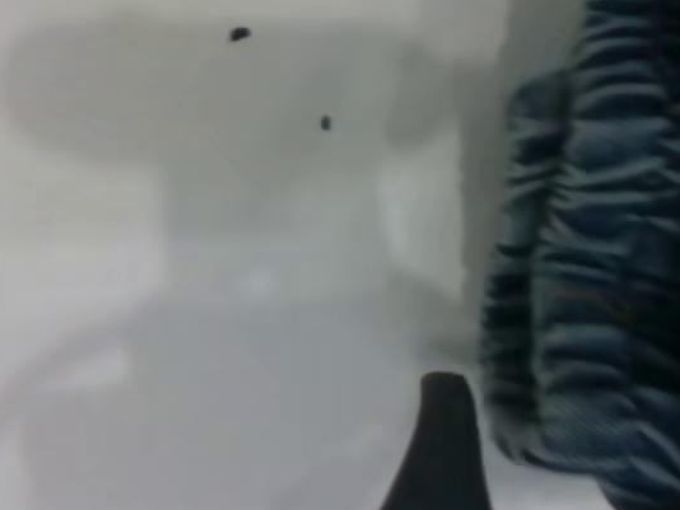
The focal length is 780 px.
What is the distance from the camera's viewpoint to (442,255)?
17.1 cm

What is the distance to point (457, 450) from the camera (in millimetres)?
101

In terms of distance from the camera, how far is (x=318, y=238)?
16.8cm

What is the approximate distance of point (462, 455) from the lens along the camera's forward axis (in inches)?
3.94

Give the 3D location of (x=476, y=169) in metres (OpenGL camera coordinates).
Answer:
(0.030, 0.019, -0.172)

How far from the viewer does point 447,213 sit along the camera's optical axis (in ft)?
0.562

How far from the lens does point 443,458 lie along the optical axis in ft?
0.325

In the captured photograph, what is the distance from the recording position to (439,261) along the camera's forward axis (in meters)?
0.171

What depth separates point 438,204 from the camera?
0.171m

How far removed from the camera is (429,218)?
171mm
